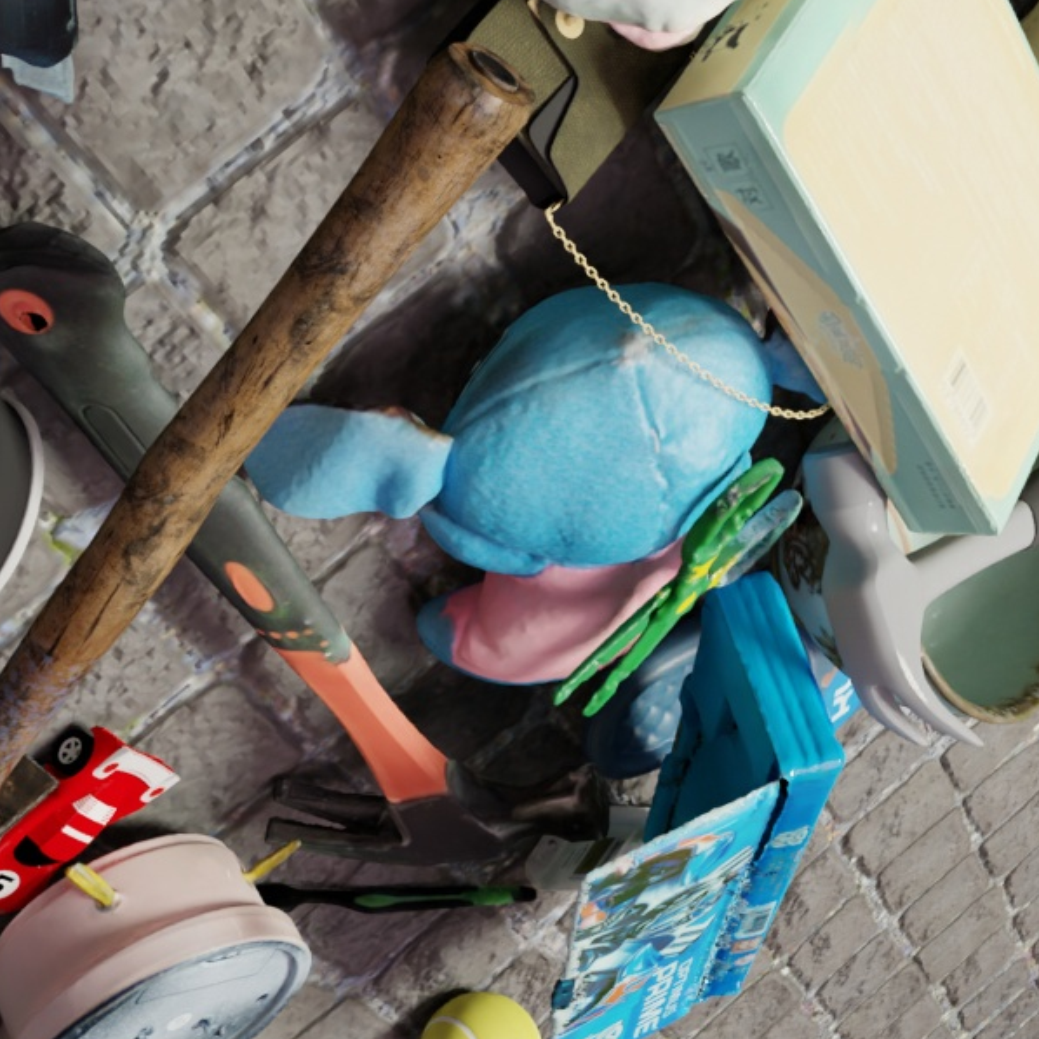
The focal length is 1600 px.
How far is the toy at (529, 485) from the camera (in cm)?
59.3
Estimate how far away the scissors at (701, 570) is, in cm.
58.5
